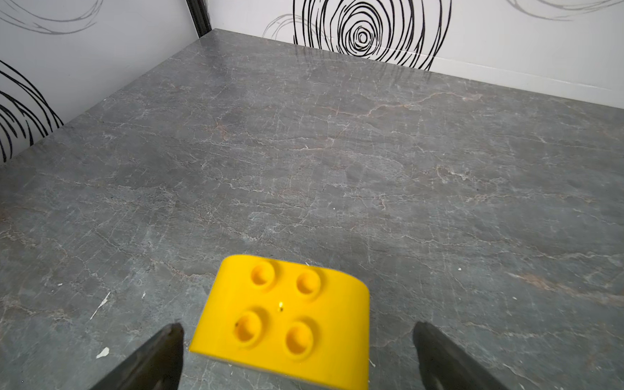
Tell me how far into the scene the spot at pixel (451, 234) sits, measured from the camera. I need it in cm. Leave out the unit.
Answer:
26.3
I'd like the distance from the camera to the spot at pixel (546, 166). I need it in cm. Leave out the unit.
Answer:
31.5
delta depth the spot at pixel (123, 272) vs the spot at pixel (156, 376)? I need it in cm. Leave out the unit.
Answer:
16.8
Where along the depth axis is the spot at pixel (148, 296), counting from the camera? I need it in cm. Leave out the unit.
Answer:
22.8
